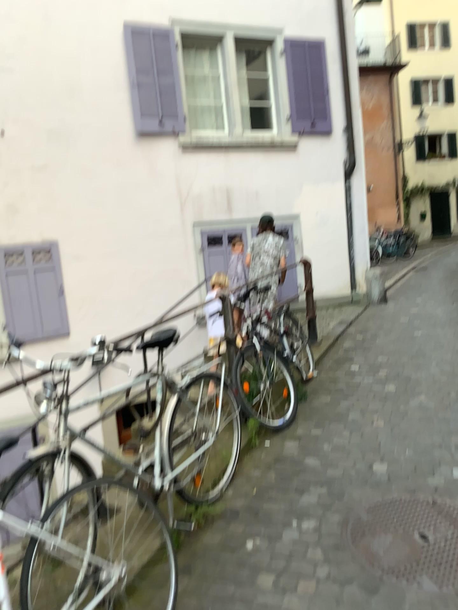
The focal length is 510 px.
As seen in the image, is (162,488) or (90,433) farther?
(162,488)

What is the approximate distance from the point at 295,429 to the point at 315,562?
1444mm

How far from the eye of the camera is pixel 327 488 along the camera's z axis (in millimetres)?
2775

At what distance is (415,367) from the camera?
181 inches

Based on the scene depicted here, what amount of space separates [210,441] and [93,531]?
938mm

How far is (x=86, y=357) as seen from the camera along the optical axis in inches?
76.4

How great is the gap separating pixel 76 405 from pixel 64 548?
1.74 feet

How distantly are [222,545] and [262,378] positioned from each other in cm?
163

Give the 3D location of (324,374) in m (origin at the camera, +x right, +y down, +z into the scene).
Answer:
(0.89, 0.67, 4.75)

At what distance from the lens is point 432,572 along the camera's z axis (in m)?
2.11

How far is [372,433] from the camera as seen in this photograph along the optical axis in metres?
3.39

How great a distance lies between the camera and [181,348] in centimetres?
269

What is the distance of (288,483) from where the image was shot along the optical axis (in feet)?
9.39

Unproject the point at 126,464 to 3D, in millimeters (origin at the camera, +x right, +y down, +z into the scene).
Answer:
(-440, 688, 2154)

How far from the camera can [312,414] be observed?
3.86m

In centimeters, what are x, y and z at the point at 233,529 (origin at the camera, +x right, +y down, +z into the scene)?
(2, 111, 249)

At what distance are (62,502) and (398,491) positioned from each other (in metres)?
1.78

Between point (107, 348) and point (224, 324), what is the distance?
168 centimetres

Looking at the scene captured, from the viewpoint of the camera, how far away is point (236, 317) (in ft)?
12.1
